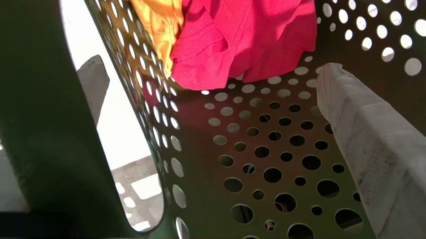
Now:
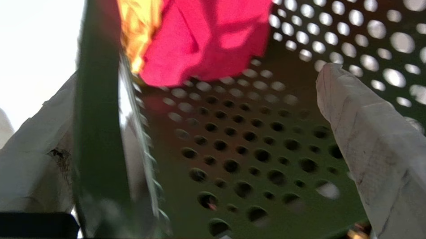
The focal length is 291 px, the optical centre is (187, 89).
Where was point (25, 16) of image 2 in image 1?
[84, 18]
